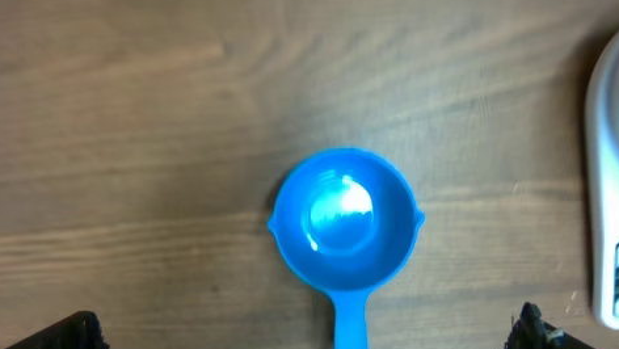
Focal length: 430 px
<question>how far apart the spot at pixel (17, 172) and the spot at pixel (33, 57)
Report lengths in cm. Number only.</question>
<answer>8.3</answer>
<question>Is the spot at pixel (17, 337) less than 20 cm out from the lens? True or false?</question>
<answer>false</answer>
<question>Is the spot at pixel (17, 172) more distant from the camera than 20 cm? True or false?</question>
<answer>true</answer>
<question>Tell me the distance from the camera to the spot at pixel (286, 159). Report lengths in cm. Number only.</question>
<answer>30.2</answer>
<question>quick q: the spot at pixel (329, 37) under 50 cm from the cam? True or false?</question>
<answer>true</answer>
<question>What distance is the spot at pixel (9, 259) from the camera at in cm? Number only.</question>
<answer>30.1</answer>
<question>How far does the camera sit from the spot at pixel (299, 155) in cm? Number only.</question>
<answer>30.2</answer>
